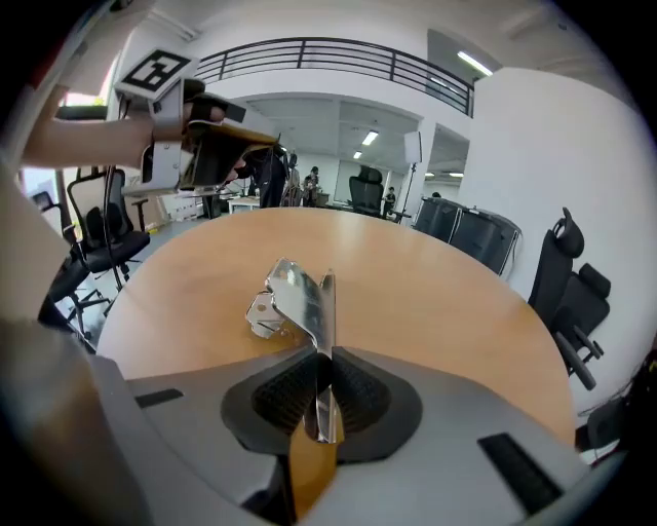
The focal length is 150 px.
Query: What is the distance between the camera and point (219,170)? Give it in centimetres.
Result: 15.0 centimetres.
